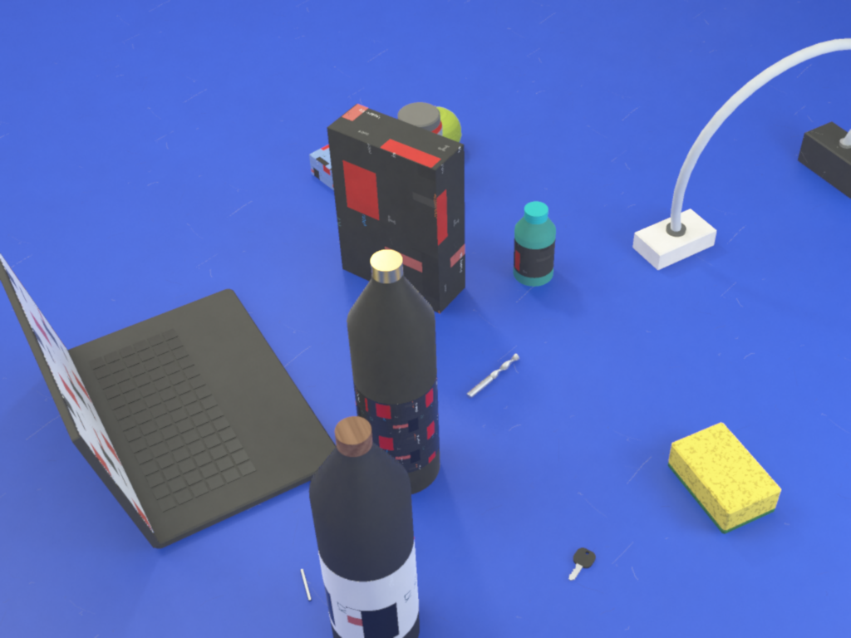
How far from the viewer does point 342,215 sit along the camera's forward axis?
1453 mm

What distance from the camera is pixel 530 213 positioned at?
4.687 ft

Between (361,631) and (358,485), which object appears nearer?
(358,485)

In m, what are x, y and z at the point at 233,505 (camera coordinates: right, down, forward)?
(-0.210, 0.204, 1.241)

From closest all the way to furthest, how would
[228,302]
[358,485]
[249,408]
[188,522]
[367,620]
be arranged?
[358,485]
[367,620]
[188,522]
[249,408]
[228,302]

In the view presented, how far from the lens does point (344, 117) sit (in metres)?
1.377

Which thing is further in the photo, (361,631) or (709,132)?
(709,132)

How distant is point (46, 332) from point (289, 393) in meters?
0.286

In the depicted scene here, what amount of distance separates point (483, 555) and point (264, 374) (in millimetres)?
362

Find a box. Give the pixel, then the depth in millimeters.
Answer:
(400,200), 1368 millimeters

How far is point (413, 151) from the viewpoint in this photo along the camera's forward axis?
4.342 ft

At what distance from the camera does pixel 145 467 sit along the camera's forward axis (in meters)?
1.281

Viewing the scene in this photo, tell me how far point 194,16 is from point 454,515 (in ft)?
3.845

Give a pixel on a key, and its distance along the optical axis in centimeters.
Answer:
(582, 561), 118.7 centimeters

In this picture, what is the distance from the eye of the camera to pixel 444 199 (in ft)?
4.409

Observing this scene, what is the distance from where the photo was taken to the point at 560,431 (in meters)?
1.316

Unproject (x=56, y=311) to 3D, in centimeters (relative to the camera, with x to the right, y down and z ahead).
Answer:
(-48.3, -1.0, 148.7)

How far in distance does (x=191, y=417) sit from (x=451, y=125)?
599 millimetres

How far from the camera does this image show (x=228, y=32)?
197.3 centimetres
